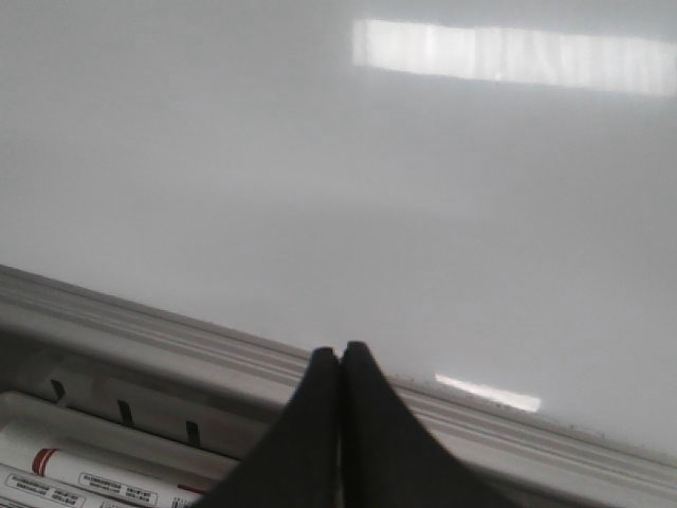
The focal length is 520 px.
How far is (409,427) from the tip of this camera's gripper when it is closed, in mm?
38

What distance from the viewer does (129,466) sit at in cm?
27.9

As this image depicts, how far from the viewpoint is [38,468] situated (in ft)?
0.895

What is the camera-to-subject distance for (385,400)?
88mm

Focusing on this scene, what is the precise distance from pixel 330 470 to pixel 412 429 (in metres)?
0.016

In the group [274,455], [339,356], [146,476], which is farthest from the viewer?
[146,476]

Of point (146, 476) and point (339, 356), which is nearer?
point (339, 356)

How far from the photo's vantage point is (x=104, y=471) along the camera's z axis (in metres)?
0.275

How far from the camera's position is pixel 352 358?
0.349 ft

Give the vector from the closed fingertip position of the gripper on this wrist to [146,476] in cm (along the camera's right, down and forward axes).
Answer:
(-10.4, 9.1, 15.8)

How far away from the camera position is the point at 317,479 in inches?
2.61

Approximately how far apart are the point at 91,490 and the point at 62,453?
0.026m

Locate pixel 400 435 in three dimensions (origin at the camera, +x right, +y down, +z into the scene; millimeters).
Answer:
(9, 29, 77)

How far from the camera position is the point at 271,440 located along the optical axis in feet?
0.252

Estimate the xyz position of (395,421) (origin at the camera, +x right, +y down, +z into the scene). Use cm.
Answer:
(0.8, 2.8, 8.2)

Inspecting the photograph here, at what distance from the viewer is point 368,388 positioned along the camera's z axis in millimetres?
92

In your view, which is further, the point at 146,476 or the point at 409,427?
the point at 146,476

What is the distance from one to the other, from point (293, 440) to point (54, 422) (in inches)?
10.70

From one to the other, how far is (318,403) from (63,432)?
10.34 inches

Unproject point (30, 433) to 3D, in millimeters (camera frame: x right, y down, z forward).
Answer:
(-171, 104, 285)

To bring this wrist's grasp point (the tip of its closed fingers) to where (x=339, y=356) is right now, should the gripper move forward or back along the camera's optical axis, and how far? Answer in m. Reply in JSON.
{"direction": "forward", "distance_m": 0.107}

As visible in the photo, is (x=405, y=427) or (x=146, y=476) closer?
(x=405, y=427)

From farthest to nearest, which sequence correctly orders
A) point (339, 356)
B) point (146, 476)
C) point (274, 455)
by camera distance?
point (146, 476) > point (339, 356) > point (274, 455)

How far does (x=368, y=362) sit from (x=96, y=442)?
24.5cm

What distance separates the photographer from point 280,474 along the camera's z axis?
0.068 meters
